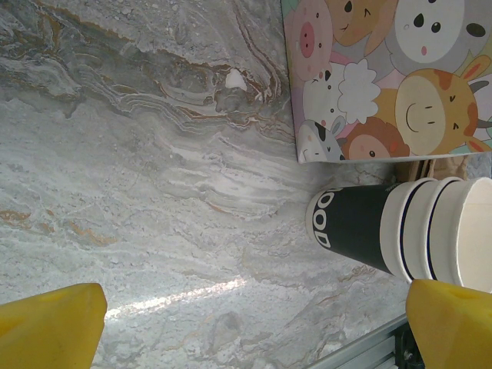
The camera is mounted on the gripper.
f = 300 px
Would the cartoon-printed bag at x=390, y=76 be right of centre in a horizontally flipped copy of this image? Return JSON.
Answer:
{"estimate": "no"}
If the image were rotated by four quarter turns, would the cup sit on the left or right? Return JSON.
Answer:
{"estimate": "right"}
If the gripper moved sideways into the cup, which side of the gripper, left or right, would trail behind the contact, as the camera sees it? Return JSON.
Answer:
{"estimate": "left"}
